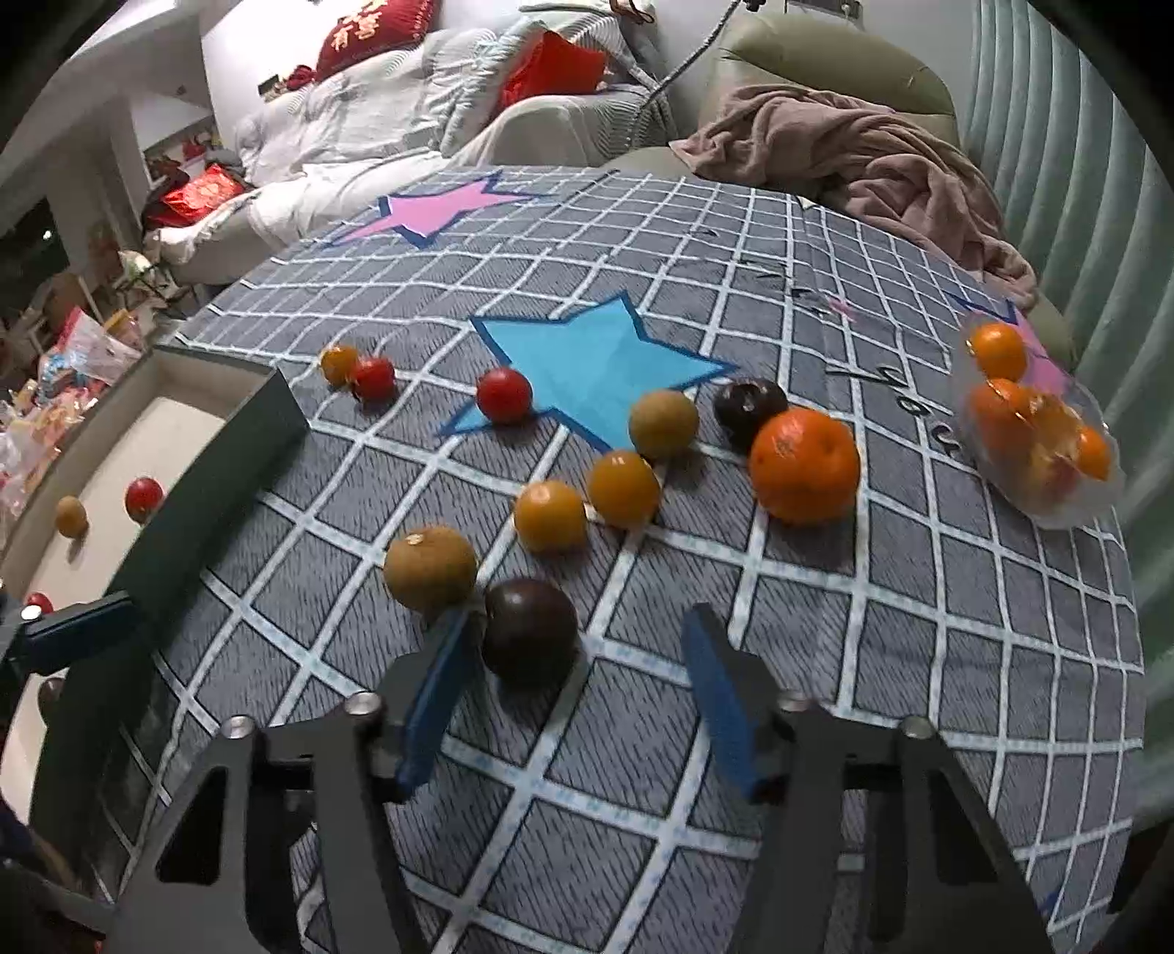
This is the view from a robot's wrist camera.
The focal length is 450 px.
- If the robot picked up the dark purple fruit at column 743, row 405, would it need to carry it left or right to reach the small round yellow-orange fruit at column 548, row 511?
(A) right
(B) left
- B
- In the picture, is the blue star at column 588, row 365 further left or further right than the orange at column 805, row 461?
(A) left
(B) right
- A
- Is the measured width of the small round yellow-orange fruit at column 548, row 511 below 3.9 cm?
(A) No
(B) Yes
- B
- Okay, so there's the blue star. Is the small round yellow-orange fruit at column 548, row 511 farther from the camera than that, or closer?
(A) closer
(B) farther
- A
